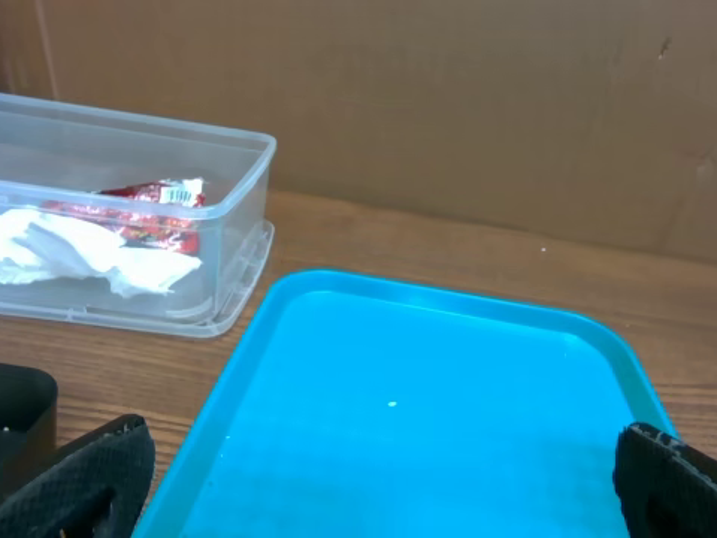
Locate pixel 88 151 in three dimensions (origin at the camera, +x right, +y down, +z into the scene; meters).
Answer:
(-0.249, -0.109, 0.463)

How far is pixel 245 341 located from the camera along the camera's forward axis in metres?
0.34

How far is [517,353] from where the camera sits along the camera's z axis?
15.31 inches

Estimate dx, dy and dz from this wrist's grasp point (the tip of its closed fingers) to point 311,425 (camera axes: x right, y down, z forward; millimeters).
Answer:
(-34, 63, 209)

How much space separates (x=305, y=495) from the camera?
262mm

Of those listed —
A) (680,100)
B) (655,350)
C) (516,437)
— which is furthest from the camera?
(680,100)

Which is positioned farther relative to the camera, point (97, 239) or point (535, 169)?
point (535, 169)

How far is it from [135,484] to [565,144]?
1.845ft

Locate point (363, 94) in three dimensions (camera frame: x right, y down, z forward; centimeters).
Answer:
(0.7, -19.6, 54.7)

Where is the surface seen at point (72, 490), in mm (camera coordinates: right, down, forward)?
(-42, 33, 74)

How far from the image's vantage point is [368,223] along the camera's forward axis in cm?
56.8

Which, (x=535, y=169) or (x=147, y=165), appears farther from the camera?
(x=535, y=169)

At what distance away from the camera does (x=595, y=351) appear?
39.7 cm

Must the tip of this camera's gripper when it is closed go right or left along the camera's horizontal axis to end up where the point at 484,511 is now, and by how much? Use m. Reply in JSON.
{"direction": "right", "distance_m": 0.066}

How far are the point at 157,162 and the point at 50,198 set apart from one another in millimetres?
159

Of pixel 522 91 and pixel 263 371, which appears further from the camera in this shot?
pixel 522 91

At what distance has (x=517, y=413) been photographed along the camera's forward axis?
13.05 inches

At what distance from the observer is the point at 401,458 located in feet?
0.95

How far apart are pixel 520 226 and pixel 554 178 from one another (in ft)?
0.23

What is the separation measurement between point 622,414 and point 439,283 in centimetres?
19.6

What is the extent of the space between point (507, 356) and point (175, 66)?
477 mm

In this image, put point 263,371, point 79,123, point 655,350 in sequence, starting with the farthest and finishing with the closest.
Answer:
point 79,123 → point 655,350 → point 263,371

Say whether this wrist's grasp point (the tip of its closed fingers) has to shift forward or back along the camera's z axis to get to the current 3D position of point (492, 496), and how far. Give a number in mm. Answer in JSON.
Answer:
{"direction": "forward", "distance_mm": 178}

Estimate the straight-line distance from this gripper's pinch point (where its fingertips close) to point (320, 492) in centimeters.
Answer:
19.3

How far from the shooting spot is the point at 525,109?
53.1 cm

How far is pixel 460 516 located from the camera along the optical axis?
0.26m

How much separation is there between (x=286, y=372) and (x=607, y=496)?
0.22 metres
